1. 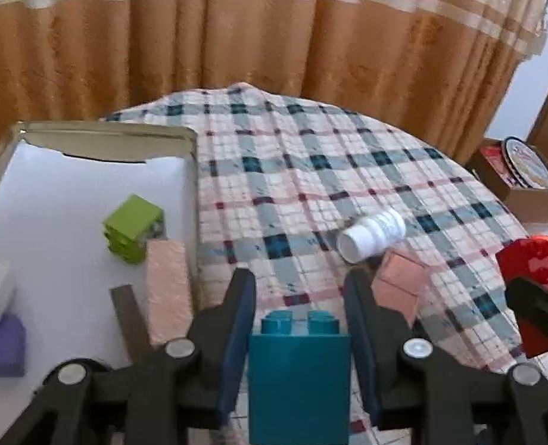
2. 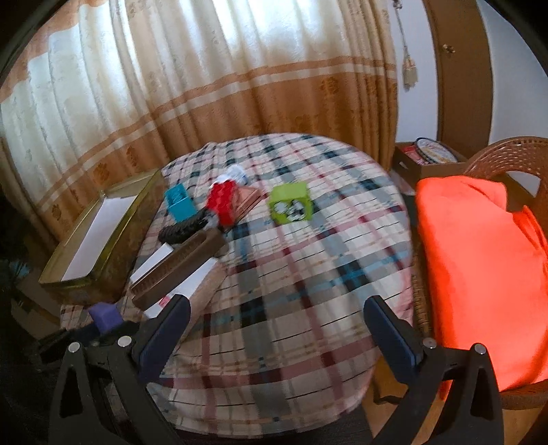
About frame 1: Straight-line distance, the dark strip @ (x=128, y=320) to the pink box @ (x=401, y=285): 203 millimetres.
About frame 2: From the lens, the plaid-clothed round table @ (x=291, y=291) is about 157 millimetres away.
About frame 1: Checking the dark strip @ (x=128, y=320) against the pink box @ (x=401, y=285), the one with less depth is the dark strip.
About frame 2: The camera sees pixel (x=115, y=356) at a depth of 51 millimetres.
